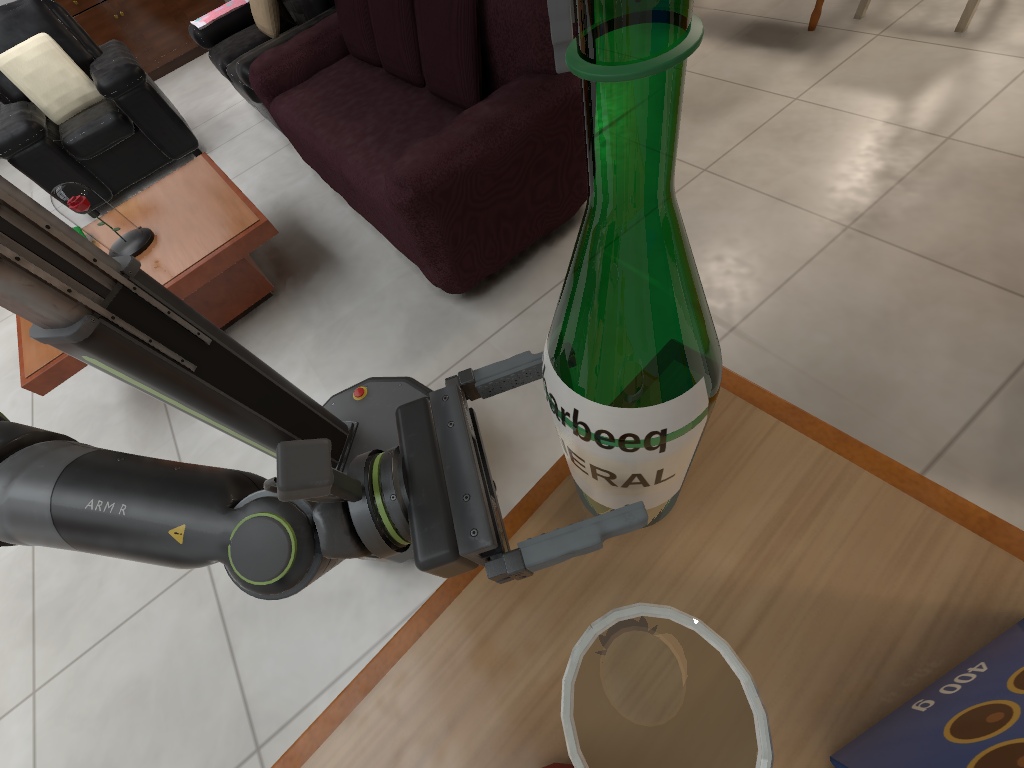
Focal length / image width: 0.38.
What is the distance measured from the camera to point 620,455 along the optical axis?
210mm

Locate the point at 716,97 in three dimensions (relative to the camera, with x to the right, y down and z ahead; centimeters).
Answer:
(100.8, -141.3, 205.7)

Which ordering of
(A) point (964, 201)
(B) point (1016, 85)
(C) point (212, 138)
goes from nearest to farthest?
(A) point (964, 201) < (B) point (1016, 85) < (C) point (212, 138)

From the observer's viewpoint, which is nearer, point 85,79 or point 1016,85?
point 1016,85

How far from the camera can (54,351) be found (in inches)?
59.97

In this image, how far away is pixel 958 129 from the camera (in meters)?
1.61

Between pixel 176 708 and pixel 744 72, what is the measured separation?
11.189ft

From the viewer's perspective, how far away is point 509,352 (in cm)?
155.6

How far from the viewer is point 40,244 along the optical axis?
561 millimetres

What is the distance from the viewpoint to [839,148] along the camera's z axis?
1.70 metres

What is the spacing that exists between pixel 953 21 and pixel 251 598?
12.350ft

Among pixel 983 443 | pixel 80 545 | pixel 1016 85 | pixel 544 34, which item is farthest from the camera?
pixel 1016 85

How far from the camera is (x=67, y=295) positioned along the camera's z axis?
0.59 m

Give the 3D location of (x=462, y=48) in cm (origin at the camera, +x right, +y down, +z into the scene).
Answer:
(-17.4, -118.0, 146.7)

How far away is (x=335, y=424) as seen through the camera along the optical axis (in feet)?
3.73

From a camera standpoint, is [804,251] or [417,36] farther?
[417,36]

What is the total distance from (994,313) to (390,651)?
1807 millimetres

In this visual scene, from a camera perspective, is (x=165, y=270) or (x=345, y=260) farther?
(x=345, y=260)

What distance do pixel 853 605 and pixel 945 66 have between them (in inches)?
105.77

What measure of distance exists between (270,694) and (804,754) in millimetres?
1372

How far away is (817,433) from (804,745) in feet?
0.76

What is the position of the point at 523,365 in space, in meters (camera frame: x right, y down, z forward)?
(0.008, -0.013, 0.298)

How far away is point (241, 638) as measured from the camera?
4.086ft
